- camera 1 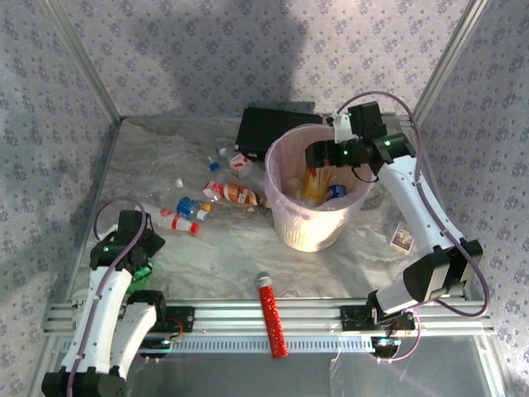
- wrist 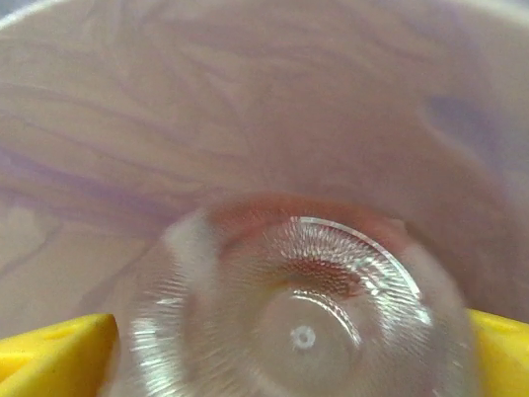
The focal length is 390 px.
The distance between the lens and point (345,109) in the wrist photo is 112 millimeters.
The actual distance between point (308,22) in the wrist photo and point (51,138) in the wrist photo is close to 101 millimeters.
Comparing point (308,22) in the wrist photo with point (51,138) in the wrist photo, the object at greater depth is point (51,138) in the wrist photo.
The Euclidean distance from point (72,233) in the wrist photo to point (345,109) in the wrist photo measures 135 millimeters.
